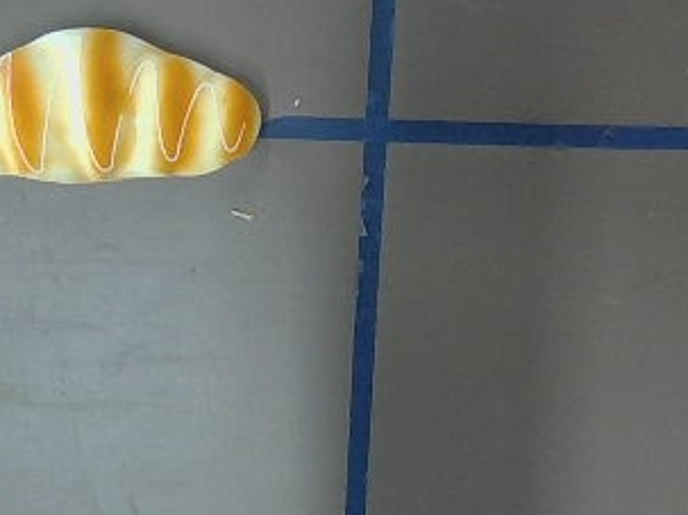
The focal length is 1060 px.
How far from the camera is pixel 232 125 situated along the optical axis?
443mm

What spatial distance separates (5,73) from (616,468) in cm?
32.6

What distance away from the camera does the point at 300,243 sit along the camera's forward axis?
476 mm

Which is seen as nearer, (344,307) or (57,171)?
(57,171)

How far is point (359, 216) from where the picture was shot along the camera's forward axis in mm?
476

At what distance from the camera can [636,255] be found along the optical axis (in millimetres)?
485

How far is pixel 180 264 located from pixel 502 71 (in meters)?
0.164

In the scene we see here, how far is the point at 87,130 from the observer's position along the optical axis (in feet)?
1.410

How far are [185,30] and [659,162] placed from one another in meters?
0.214

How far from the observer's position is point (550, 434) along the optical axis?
49.8cm

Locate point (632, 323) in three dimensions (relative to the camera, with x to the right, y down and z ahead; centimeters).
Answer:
(13.1, 3.0, 49.1)

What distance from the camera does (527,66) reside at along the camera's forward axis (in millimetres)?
468

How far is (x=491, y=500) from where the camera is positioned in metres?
0.503

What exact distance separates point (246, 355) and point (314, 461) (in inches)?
2.40

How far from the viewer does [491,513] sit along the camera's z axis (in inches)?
19.84

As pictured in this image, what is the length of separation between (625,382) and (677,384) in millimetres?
24

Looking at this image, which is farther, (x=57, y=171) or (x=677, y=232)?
(x=677, y=232)

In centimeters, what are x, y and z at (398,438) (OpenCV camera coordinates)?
(2.5, 8.5, 49.5)

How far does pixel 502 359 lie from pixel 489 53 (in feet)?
0.448

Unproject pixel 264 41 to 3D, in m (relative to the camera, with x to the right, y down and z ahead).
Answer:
(-0.034, -0.091, 0.460)

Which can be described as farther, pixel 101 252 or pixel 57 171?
pixel 101 252
